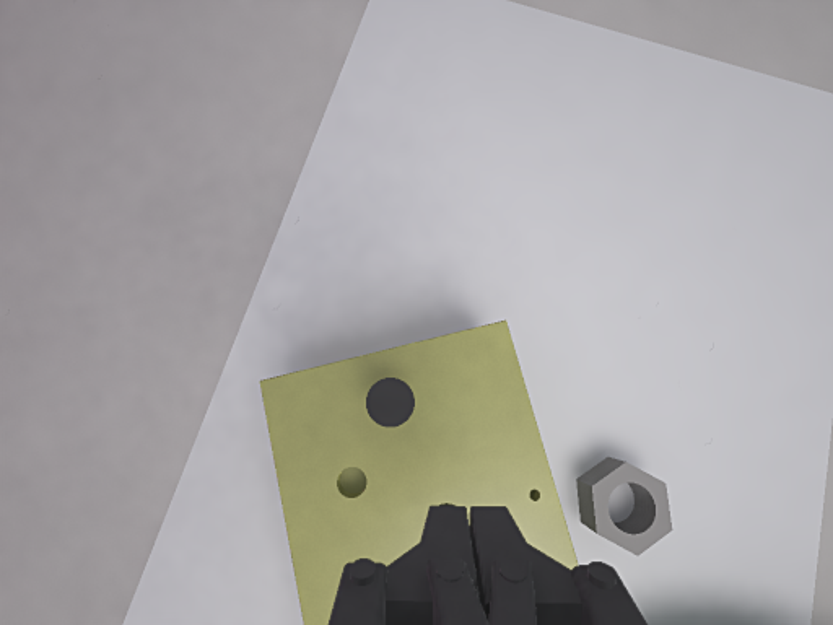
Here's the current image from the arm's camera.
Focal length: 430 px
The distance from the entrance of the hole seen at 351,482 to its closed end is 0.008 metres.
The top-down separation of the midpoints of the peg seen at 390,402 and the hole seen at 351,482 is 0.031 metres.
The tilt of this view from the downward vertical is 11 deg.
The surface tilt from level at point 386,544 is 0 deg.
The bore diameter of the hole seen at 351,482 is 0.011 metres.
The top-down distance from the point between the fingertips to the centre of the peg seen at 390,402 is 0.034 metres.
